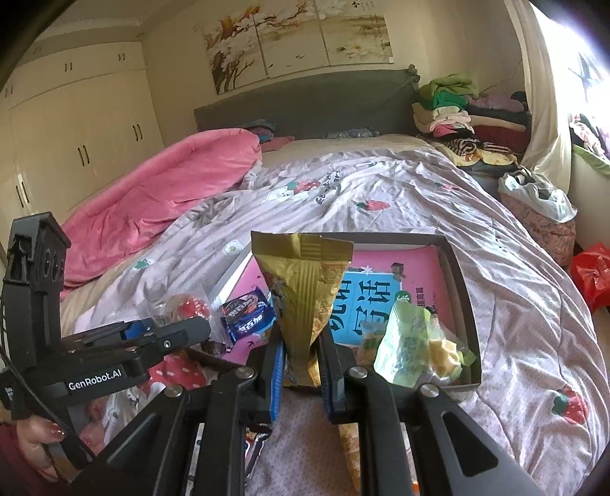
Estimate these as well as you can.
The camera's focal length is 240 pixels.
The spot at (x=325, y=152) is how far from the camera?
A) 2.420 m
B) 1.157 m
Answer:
B)
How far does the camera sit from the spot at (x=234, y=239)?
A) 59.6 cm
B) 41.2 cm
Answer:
B)
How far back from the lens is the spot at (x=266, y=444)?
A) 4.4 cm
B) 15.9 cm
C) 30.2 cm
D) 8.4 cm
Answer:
B)
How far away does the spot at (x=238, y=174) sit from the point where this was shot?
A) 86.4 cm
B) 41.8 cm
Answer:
A)
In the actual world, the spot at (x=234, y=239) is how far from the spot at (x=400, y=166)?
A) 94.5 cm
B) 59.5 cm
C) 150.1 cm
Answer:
B)
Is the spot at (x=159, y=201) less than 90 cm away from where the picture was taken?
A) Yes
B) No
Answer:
A)
